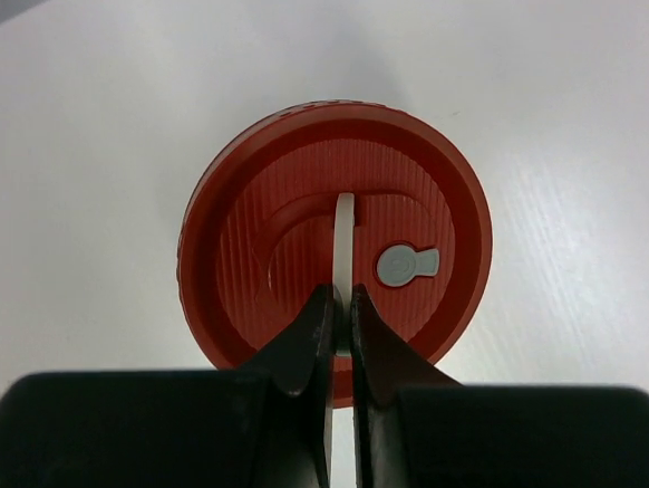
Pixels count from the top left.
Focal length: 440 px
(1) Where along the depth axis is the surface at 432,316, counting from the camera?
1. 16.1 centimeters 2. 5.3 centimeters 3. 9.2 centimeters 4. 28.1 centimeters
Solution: 1.
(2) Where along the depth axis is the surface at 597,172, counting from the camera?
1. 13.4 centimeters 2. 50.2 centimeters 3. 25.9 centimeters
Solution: 3.
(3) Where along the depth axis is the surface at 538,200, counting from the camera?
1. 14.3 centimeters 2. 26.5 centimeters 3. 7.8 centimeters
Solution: 2.
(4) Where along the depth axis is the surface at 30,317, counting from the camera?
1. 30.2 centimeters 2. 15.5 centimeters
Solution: 1.
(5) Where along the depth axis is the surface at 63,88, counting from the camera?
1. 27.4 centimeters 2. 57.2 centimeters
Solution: 1.
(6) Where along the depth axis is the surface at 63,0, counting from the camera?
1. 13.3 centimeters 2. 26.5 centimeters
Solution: 2.
